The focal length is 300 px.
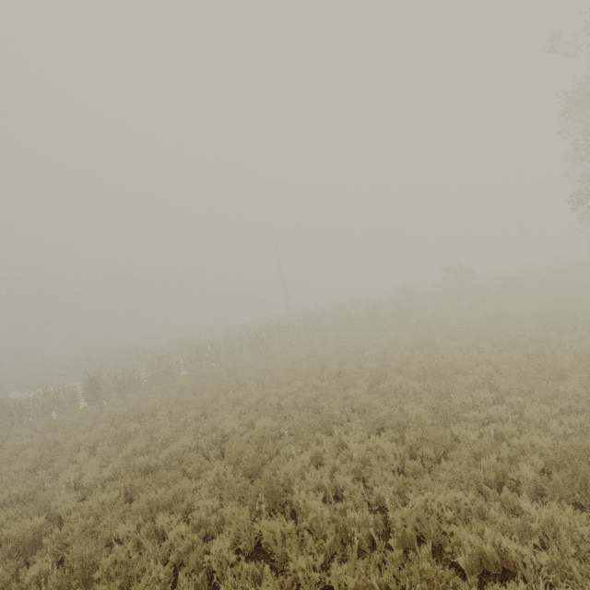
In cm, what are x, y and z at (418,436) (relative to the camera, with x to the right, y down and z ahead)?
(278, 318, 662)

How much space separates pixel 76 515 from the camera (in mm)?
6117

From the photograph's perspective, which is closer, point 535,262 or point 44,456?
point 44,456

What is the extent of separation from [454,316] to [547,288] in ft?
29.1

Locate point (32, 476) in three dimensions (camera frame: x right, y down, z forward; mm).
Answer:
(-7689, 5311, 8648)

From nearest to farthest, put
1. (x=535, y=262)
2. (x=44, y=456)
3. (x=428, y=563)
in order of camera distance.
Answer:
(x=428, y=563), (x=44, y=456), (x=535, y=262)

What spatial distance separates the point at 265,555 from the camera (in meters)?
4.70

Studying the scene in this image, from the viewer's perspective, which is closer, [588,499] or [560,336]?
[588,499]

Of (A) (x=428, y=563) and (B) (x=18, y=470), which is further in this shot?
(B) (x=18, y=470)

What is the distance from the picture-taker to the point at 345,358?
1443 cm

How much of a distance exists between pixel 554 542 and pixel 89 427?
14.5m

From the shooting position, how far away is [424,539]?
432cm

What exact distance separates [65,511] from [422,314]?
2263 cm

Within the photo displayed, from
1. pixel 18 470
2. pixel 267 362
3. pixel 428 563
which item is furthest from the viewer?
pixel 267 362

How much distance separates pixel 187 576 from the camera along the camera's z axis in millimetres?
4320

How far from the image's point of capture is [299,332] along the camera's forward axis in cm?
2627

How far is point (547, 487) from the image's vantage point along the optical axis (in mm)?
4594

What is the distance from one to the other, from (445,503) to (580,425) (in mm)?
3894

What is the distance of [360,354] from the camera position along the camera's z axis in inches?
578

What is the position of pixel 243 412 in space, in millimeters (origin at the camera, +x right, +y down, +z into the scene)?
(-1805, 4146, 10406)
